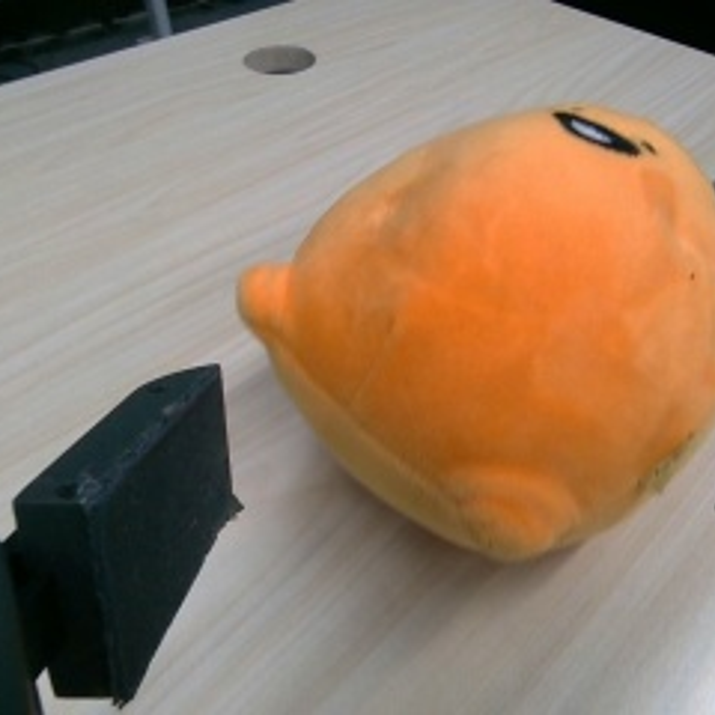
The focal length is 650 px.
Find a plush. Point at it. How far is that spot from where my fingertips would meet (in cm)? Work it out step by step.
Where the fingertips would meet: pixel (475, 400), depth ~ 11.4 cm
Plush: pixel (519, 314), depth ~ 12.8 cm
Ahead = object depth - fingertip depth = 12.8 - 11.4 = 1.4 cm
Right of the fingertips ~ 1.0 cm
Down from the fingertips ~ -1.6 cm
Straight-line distance = sqrt(ahead**2 + right**2 + down**2) = sqrt(1.4**2 + 1.0**2 + (-1.6)**2) = 2.3 cm
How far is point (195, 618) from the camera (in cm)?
18.7
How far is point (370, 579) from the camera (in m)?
0.197
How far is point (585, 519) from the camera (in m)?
0.144
